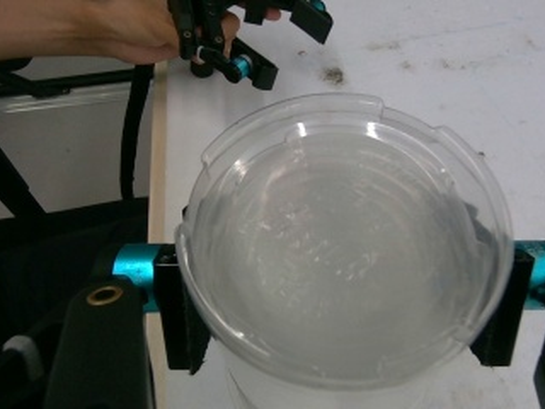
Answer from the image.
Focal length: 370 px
> I'd like the distance from the camera to point (474, 133). Round it. Write numbers in words.
Twelve inches
> Let me know the depth of point (38, 195). Round it. Write numbers in words.
Forty-seven inches
> Determine whether point (101, 51) is positioned farther from the camera than point (537, 150).
Yep
> Pick the nearer of point (16, 138) and point (77, 224).
Point (77, 224)
> please estimate depth for point (31, 29)
Round it. Write numbers in words.
Fourteen inches
> how far point (31, 29) from point (77, 224)
Round it. Write numbers in words.
Twelve inches
